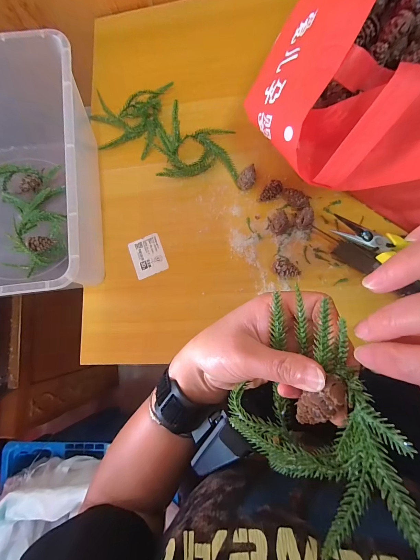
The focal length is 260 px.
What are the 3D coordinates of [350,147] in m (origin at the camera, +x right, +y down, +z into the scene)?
(0.120, -0.113, 0.225)

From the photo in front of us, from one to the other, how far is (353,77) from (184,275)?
27.2cm

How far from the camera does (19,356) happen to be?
525 millimetres

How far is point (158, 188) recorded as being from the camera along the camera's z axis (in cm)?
40.3

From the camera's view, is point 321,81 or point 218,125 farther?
point 218,125

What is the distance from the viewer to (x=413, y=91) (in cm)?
18.7

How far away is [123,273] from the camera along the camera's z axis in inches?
15.22

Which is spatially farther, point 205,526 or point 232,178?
point 232,178

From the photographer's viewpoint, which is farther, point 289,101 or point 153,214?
point 153,214

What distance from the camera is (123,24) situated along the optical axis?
1.513 ft

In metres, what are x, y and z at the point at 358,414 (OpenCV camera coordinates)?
(0.076, 0.069, 0.134)

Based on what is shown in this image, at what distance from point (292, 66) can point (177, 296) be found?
0.915 ft

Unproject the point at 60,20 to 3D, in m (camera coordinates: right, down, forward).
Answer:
(-0.273, -0.473, 0.480)

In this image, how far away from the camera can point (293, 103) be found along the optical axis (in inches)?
9.01

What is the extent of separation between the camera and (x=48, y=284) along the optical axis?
0.248 metres

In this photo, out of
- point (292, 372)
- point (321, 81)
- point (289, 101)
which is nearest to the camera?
point (292, 372)

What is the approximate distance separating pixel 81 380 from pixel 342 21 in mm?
780

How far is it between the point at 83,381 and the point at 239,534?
62.2 centimetres

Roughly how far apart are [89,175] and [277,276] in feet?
1.061

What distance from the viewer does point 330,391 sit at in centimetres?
13.9

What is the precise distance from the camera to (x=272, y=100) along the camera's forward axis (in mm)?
251

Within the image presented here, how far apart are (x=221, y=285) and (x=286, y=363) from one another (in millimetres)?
212

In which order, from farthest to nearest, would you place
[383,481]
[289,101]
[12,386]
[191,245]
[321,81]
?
[12,386] > [191,245] > [289,101] > [321,81] > [383,481]
